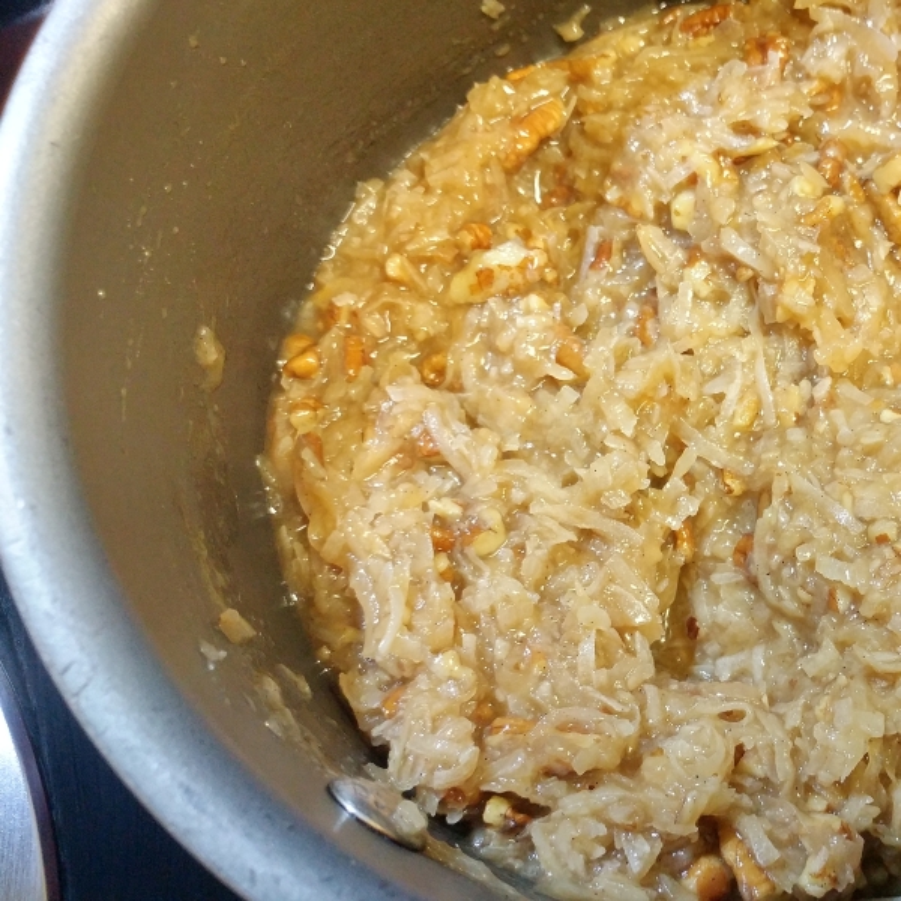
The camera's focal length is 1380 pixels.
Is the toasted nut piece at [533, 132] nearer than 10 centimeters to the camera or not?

no

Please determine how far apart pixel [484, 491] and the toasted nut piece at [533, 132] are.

approx. 7.0 centimeters

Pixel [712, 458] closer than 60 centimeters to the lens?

yes

